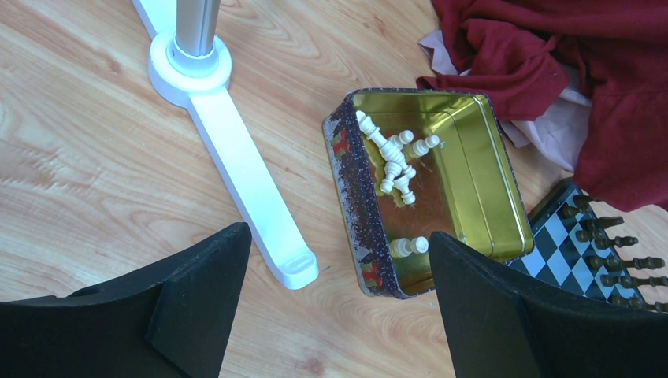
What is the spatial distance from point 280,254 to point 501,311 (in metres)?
0.19

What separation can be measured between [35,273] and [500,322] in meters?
0.25

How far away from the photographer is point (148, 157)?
9.65 inches

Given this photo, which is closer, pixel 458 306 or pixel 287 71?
pixel 458 306

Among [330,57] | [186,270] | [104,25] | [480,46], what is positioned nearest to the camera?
[186,270]

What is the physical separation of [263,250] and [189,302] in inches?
6.40

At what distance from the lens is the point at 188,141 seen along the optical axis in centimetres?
26.0

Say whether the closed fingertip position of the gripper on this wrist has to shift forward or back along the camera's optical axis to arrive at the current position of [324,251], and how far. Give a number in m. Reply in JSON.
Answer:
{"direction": "forward", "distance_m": 0.138}

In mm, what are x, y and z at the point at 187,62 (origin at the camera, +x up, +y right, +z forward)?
(90, -106, 234)

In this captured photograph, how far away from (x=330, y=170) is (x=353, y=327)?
136 mm

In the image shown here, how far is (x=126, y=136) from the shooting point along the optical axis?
242 millimetres

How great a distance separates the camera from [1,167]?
8.15 inches

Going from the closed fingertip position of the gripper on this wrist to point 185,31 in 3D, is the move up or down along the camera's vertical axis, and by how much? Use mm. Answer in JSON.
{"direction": "up", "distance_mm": 121}

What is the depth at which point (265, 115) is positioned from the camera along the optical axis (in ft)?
0.97

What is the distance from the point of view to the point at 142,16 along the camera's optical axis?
259mm

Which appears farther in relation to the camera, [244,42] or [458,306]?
[244,42]

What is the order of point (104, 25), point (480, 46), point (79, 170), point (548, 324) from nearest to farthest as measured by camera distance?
point (548, 324)
point (79, 170)
point (104, 25)
point (480, 46)

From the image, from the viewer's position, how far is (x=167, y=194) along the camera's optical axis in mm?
245

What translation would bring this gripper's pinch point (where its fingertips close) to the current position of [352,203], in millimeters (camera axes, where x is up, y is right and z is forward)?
(9, 11, 134)

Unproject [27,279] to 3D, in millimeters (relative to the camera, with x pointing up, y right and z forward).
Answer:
(-52, -185, 200)

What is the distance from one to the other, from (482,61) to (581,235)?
0.25 metres

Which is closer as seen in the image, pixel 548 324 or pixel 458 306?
pixel 548 324

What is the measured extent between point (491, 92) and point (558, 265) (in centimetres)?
21.5

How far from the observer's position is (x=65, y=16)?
0.798 feet

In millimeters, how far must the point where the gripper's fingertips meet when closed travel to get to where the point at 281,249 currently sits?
112

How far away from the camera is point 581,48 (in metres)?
0.35

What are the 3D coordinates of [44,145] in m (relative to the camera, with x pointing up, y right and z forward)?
(0.031, -0.193, 0.219)
